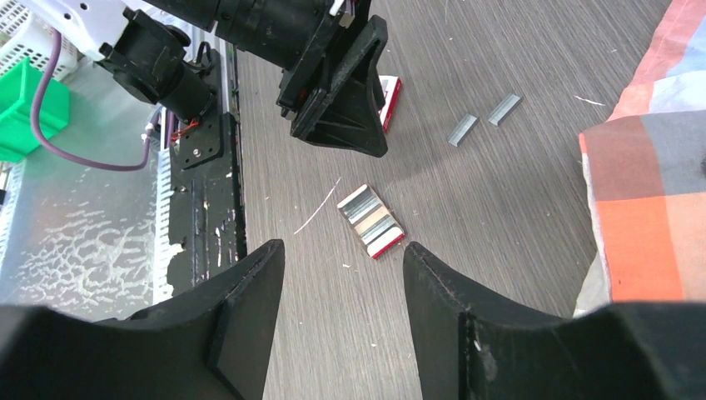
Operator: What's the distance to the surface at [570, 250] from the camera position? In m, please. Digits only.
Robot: 0.289
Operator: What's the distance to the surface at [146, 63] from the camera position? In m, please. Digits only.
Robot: 0.405
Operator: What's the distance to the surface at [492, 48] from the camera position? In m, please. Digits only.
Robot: 0.379
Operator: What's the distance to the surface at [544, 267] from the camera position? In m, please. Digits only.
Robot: 0.292
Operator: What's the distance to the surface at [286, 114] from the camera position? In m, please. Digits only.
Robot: 0.262
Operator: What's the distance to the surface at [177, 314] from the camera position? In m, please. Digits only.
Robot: 0.072
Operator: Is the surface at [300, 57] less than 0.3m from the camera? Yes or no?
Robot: Yes
